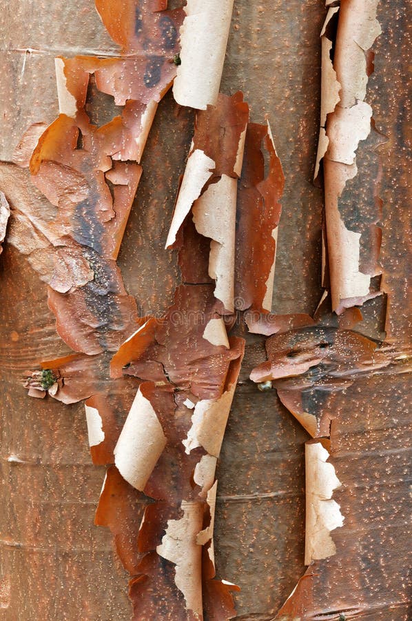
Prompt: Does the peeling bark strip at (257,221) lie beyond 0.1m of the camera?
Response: yes

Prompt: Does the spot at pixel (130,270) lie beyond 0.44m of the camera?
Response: no

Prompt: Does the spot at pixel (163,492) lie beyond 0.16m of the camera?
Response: yes

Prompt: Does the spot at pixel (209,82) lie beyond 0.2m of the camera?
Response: yes

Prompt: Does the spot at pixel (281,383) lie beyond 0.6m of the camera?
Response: no

